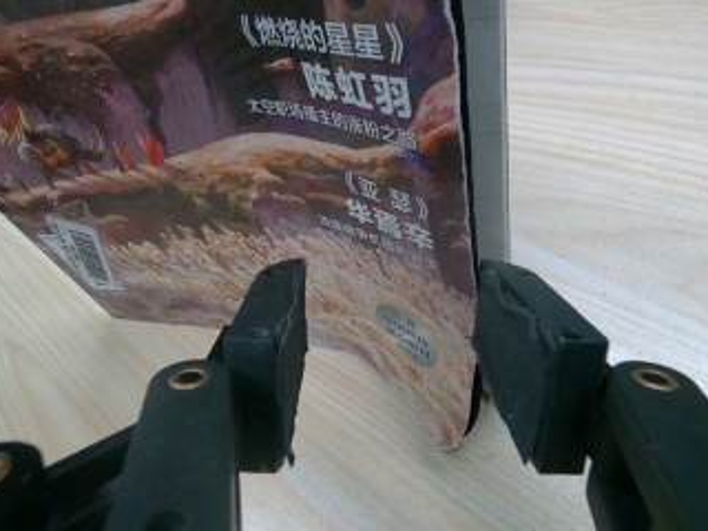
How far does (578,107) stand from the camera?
0.247 metres

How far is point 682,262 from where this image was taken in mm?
177

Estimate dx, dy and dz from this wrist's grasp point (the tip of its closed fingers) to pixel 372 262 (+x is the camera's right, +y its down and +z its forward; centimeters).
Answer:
(-0.2, -0.7, 2.0)

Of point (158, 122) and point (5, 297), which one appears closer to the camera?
point (158, 122)

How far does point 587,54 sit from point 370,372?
8.97 inches

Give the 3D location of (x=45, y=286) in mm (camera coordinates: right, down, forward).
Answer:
(-168, 11, 259)

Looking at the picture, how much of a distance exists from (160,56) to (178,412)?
8.9 cm

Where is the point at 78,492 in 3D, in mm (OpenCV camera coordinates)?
(-36, 30, 62)

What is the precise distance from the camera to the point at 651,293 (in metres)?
0.173

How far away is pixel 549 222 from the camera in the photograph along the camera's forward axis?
0.204m

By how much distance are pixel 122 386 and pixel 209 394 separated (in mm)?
162

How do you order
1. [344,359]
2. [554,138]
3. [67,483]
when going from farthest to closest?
[554,138], [344,359], [67,483]

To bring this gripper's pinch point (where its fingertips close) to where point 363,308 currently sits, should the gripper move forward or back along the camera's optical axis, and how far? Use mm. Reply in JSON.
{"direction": "forward", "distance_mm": 40}

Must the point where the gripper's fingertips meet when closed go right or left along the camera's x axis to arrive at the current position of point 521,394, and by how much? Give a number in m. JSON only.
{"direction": "right", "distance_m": 0.020}

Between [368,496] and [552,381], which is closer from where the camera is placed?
[552,381]

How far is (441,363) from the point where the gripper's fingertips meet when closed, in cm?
4.2

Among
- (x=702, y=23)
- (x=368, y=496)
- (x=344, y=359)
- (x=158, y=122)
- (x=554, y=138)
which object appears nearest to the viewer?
(x=158, y=122)

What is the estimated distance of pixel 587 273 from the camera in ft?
0.604

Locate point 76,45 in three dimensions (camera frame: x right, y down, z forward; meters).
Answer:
(-0.065, -0.051, 0.111)

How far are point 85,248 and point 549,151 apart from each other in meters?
0.211

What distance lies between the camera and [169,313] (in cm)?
20.9

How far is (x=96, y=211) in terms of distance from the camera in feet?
0.554

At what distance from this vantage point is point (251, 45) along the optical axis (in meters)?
0.101

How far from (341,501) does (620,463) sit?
0.108 metres

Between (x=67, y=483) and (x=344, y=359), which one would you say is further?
(x=344, y=359)

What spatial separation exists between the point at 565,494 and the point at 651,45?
250 millimetres

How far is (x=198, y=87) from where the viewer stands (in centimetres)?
11.6
